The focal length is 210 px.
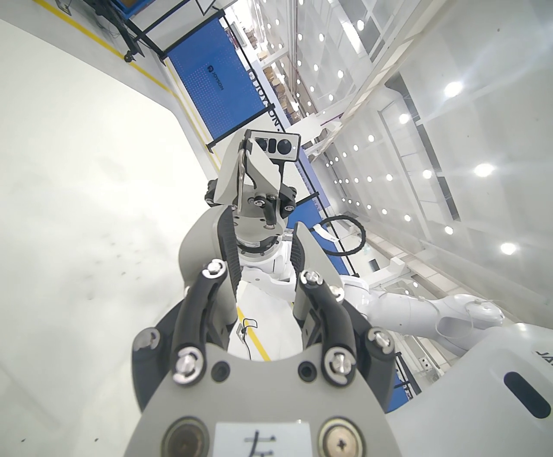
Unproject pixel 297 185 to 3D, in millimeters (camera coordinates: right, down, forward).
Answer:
(431, -654, 3126)

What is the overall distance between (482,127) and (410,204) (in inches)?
99.50

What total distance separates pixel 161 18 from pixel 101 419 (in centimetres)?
317.1

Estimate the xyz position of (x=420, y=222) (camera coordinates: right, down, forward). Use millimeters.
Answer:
(3761, -161, 4998)

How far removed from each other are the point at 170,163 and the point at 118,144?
15.1cm

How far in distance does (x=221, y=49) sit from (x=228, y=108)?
73.8cm

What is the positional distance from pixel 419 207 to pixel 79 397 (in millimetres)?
5992

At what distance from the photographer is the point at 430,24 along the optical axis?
8.400 feet

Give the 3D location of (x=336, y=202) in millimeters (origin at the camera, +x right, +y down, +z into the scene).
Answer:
(2408, -932, 7273)

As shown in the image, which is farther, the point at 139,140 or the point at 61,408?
the point at 139,140

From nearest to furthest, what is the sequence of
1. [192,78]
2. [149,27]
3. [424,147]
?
[149,27] → [192,78] → [424,147]

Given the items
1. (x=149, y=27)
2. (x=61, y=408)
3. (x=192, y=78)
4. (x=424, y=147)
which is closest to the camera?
(x=61, y=408)

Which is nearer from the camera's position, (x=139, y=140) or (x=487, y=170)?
(x=139, y=140)

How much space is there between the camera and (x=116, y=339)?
223 mm

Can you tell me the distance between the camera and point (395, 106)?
400.4cm

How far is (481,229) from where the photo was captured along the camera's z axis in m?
3.479

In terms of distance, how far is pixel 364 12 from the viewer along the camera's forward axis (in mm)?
3435

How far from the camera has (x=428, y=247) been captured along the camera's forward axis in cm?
506.5

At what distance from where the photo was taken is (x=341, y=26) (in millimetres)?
3937

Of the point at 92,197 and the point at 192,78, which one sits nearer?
the point at 92,197

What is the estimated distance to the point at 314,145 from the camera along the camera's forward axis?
6.430 metres

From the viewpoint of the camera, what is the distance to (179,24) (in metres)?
2.350

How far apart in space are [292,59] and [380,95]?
11.159ft
